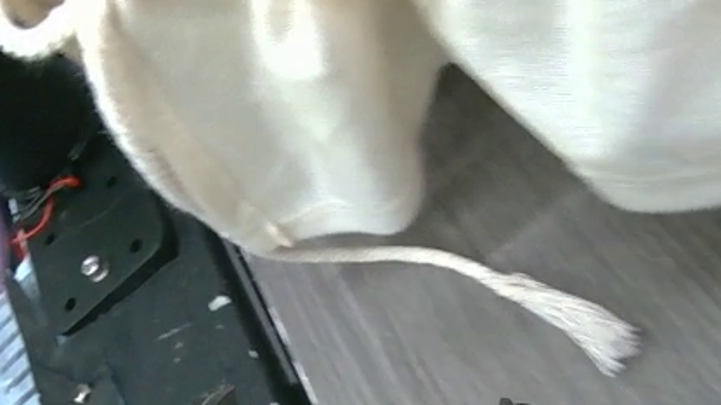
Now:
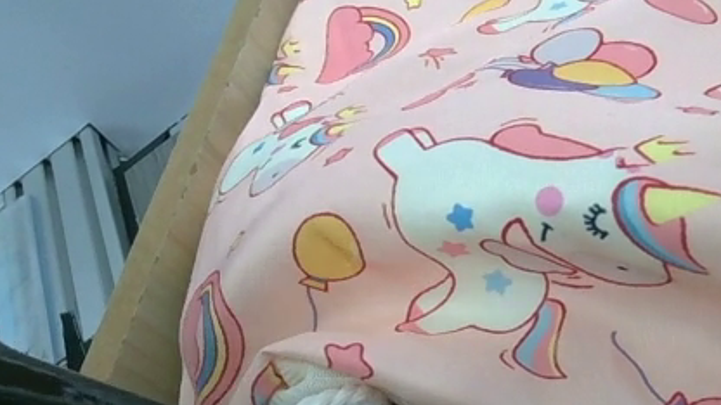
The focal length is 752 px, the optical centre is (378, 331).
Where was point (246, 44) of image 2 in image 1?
out of view
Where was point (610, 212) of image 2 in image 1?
out of view
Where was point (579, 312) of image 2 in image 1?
out of view
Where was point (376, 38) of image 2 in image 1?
out of view
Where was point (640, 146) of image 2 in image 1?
out of view
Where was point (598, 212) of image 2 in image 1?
out of view
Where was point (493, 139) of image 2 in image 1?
out of view
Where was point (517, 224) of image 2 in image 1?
out of view
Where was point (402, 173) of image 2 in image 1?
out of view
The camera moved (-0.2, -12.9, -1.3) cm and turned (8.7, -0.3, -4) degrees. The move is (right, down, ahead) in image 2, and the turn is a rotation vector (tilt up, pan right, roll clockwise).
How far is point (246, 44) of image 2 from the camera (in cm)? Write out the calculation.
In image 1: out of view, so can't triangulate
Depth by eye: about 24.4 cm
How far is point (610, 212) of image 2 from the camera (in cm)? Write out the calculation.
In image 1: out of view, so can't triangulate
Depth by eye: about 11.1 cm
